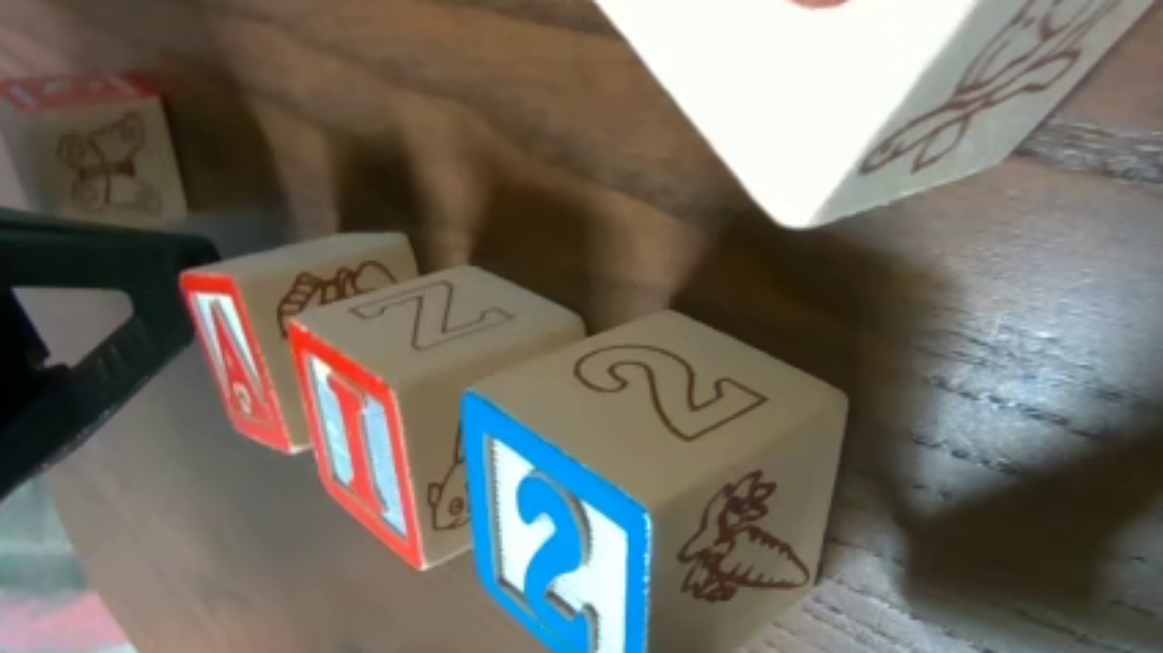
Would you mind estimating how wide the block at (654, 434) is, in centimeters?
~4.3 cm.
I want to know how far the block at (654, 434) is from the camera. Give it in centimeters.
~8.6 cm.
